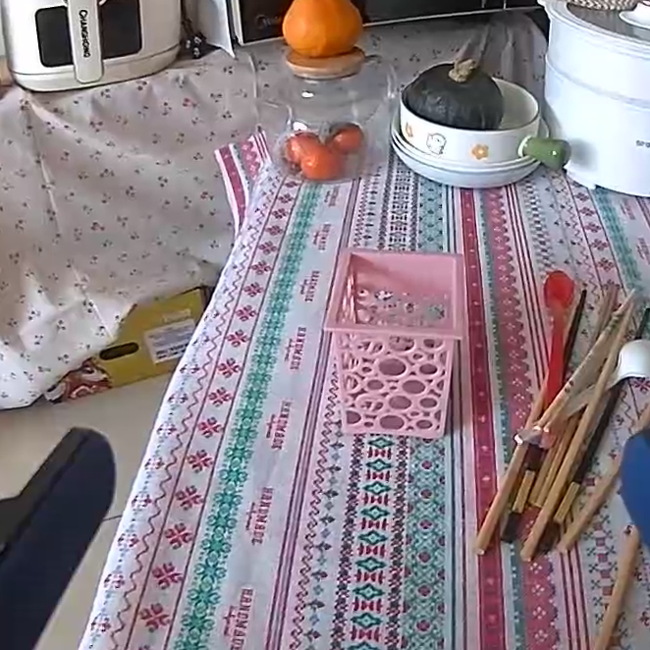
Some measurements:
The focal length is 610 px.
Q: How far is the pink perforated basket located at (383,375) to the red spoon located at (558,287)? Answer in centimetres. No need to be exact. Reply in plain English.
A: The actual distance between the pink perforated basket located at (383,375) and the red spoon located at (558,287) is close to 21 centimeters.
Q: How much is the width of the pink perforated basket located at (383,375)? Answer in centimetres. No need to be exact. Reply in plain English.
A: The pink perforated basket located at (383,375) measures 7 centimeters across.
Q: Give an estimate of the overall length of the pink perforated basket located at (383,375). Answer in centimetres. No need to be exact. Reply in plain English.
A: Measured end to end, the pink perforated basket located at (383,375) is approximately 12 centimeters.
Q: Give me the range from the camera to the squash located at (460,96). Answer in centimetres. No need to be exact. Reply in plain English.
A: From the viewpoint of this photo, the squash located at (460,96) is 58 centimeters away.
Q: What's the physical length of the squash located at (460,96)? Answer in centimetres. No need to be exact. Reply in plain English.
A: The length of the squash located at (460,96) is about 10 centimeters.
